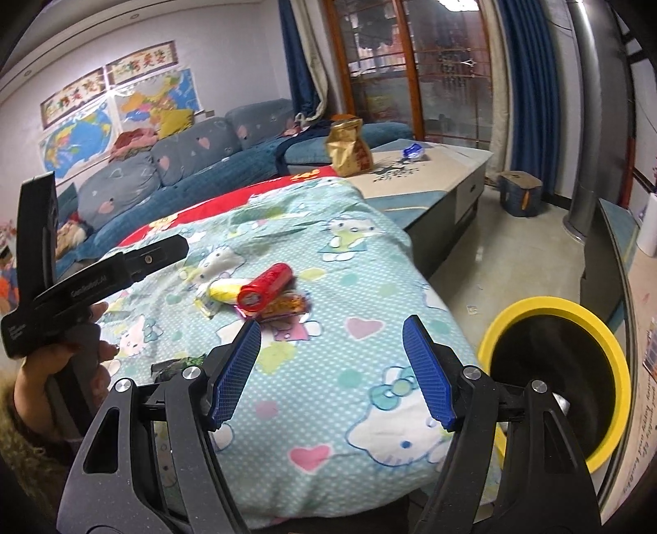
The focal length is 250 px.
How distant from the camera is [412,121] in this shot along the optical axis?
2132 millimetres

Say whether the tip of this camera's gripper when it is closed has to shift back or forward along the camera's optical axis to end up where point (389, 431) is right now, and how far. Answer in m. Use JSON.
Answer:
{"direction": "forward", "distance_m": 0.024}

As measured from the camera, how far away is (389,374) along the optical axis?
194 mm

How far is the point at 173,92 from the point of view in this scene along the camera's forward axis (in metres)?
1.969

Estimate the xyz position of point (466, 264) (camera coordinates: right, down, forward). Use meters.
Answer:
(0.666, 0.014, 1.089)

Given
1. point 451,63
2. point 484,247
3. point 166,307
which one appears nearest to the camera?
point 166,307

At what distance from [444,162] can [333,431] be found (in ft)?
4.049

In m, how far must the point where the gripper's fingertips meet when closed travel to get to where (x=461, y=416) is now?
0.082

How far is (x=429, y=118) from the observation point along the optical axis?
6.647 ft

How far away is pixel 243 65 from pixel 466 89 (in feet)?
8.657

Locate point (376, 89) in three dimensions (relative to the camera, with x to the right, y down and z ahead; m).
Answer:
(0.514, -1.819, 2.190)

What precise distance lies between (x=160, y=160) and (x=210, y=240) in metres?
2.272

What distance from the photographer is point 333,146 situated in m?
1.025

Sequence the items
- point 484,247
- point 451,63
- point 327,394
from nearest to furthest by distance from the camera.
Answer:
point 327,394
point 484,247
point 451,63

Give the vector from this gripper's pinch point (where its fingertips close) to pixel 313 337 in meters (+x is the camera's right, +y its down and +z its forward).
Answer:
(-0.016, 0.039, 0.117)

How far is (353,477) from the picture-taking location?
134mm

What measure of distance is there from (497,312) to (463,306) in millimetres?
151

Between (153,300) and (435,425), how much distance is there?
410mm

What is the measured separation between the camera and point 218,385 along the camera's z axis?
71 mm

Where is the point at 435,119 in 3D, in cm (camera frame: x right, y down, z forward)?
(102.6, -136.1, 198.7)

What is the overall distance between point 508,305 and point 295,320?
978 millimetres

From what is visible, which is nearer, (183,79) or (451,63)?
(451,63)

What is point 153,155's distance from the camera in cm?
191.4

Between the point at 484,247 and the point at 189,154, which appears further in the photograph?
the point at 189,154

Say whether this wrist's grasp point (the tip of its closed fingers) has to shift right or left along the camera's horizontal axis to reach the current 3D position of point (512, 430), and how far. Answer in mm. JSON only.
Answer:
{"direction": "right", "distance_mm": 62}

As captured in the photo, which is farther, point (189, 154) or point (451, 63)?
point (189, 154)

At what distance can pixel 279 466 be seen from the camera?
14.2 cm
